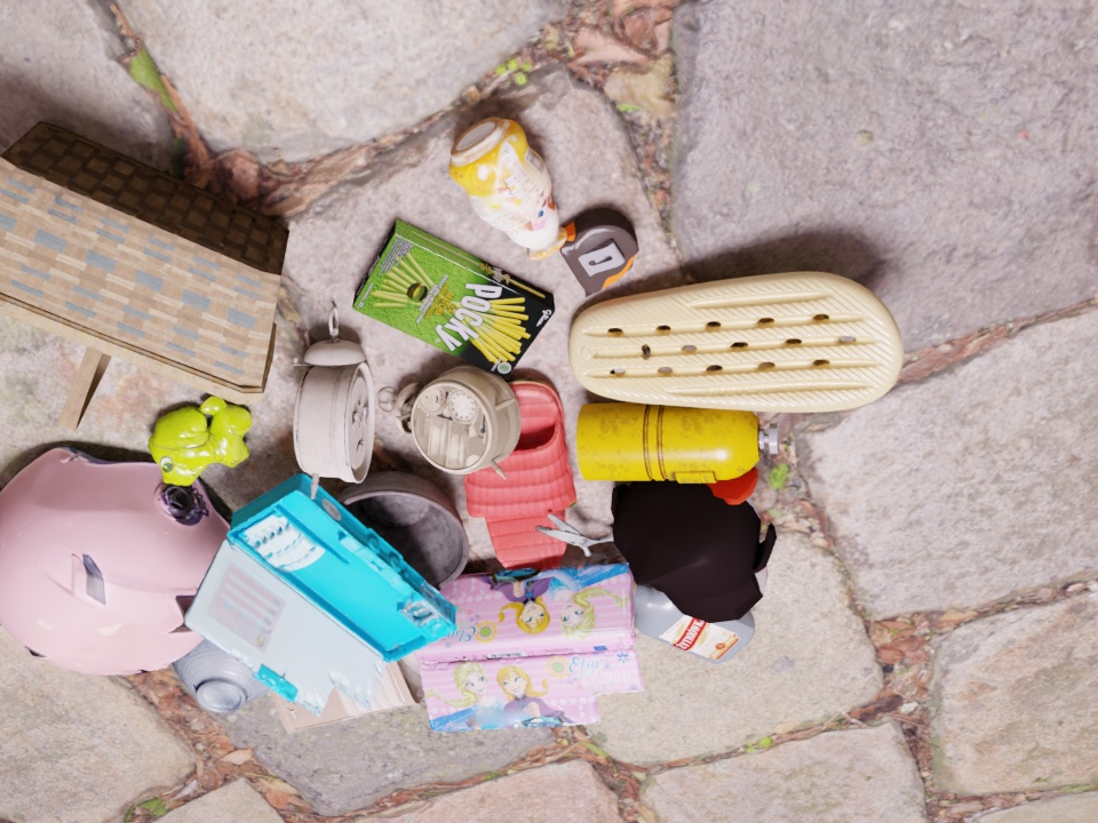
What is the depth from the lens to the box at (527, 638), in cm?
103.0
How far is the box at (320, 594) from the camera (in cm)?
96.8
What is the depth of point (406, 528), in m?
0.971
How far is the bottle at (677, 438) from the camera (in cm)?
90.6
